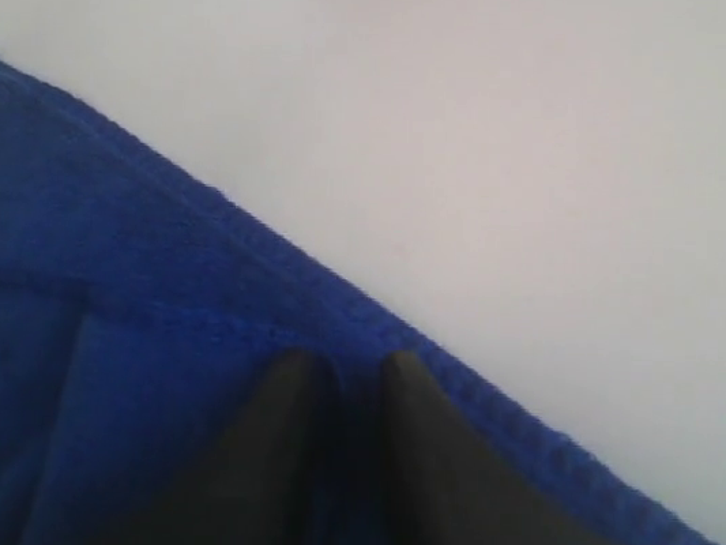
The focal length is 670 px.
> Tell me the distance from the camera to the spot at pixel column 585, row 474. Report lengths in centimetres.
11.3 cm.
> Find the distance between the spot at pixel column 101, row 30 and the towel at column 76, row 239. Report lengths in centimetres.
7.0 cm.
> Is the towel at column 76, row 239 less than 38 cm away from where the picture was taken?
Yes.
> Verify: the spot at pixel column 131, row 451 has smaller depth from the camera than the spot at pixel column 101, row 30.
Yes.
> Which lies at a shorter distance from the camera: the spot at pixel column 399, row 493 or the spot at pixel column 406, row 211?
The spot at pixel column 399, row 493.
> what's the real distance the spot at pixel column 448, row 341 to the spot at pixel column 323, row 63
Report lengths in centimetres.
7.8 cm.
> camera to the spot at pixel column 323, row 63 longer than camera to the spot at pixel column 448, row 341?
Yes.
